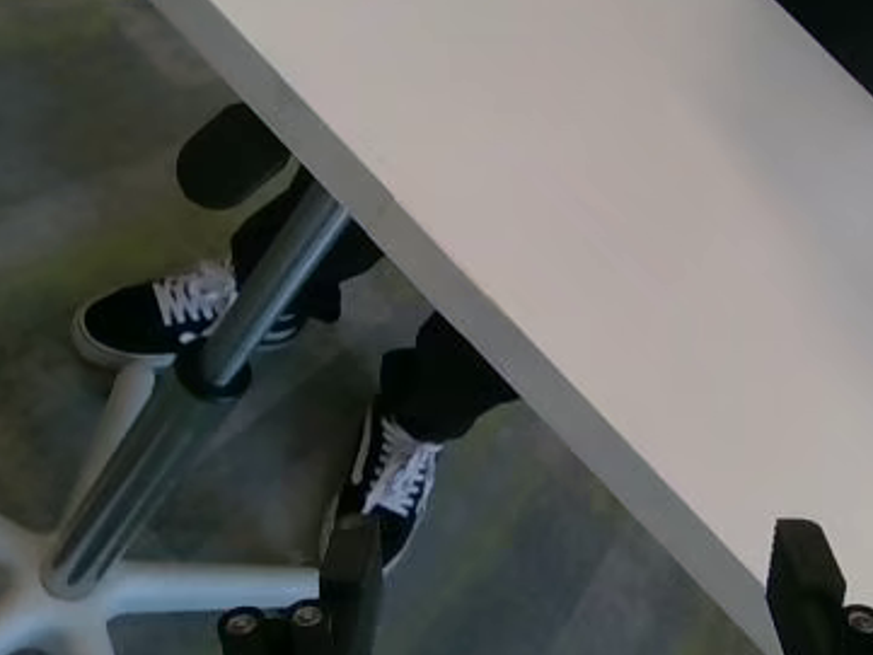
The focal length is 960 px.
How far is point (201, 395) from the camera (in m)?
0.604
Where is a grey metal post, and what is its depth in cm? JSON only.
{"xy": [177, 421], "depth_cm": 62.4}
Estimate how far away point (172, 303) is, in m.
1.086
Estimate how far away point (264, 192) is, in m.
1.378
